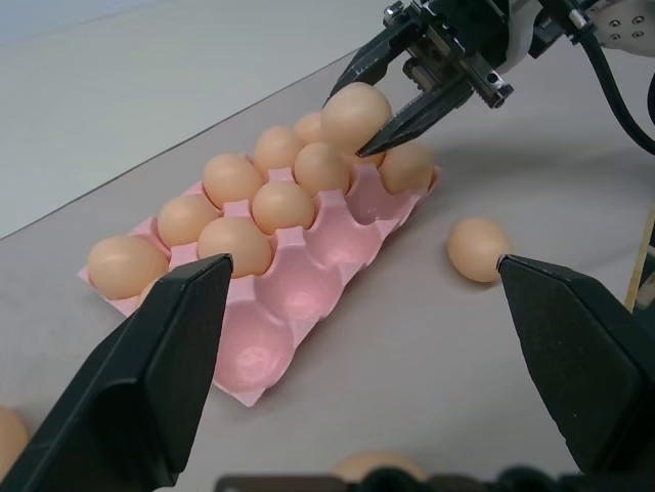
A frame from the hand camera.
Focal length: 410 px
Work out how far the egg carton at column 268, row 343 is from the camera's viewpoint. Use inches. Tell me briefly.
The egg carton at column 268, row 343 sits 8.4 in from the camera.

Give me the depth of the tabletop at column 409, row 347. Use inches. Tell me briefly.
In this image, the depth of the tabletop at column 409, row 347 is roughly 9.1 in.

